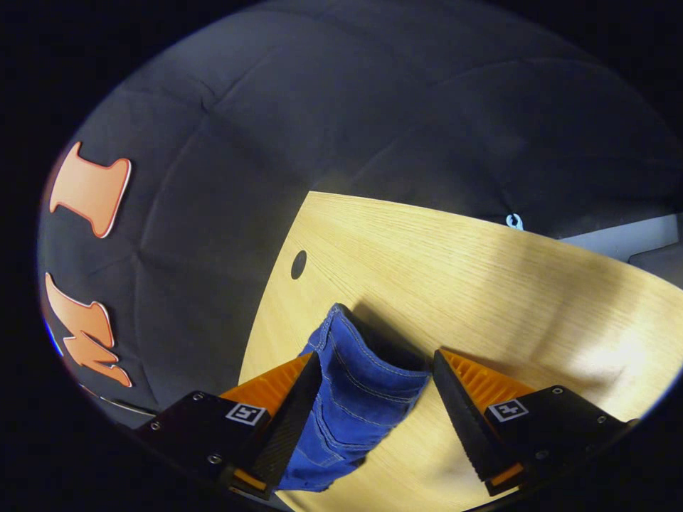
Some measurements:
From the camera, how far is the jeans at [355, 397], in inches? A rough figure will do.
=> 5 in
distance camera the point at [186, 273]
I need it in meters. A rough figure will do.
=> 0.40 m
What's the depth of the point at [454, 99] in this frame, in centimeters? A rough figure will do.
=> 26 cm
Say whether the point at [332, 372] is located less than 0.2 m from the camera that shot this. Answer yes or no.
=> Yes
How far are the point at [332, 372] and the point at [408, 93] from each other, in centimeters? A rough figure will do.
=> 43 cm
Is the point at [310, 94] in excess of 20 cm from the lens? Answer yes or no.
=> Yes
